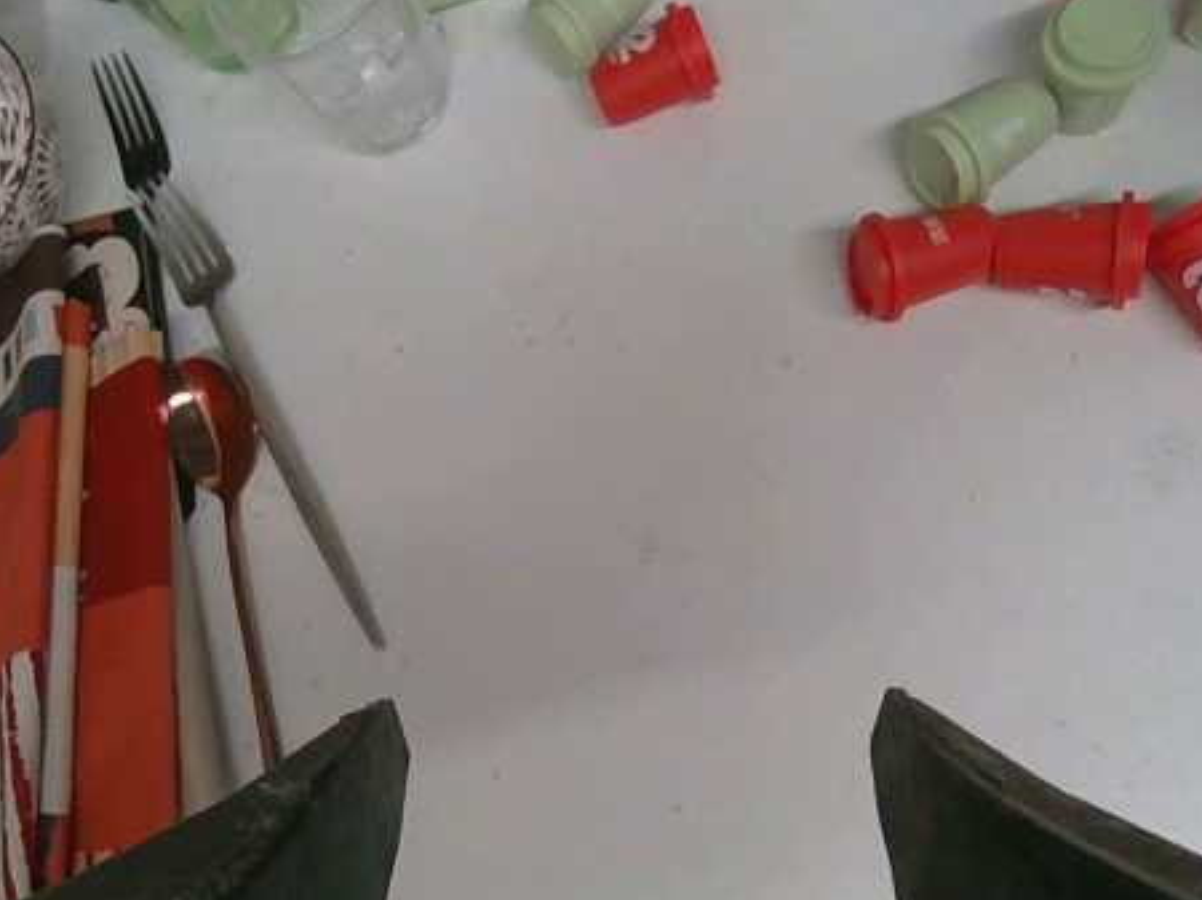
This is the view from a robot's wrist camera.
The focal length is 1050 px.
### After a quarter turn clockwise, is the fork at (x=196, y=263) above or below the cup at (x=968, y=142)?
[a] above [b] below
a

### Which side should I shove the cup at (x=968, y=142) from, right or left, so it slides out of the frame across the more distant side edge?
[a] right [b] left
a

